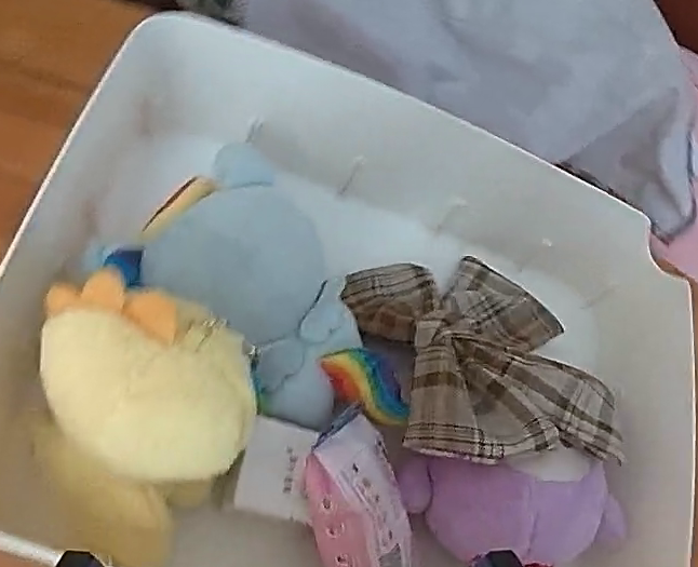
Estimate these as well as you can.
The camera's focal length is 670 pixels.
Input: In three-dimensional space, how far apart are the white plastic bin at (673, 449) and the plaid bow at (480, 363)? No need to be exact.
Output: 11 cm
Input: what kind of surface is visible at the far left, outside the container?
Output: It's a brown, wood-like surface.
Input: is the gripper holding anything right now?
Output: No, the dark tips at the bottom edge don't appear to be gripping anything.
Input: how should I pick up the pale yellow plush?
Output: Gently squeeze its soft body and lift.
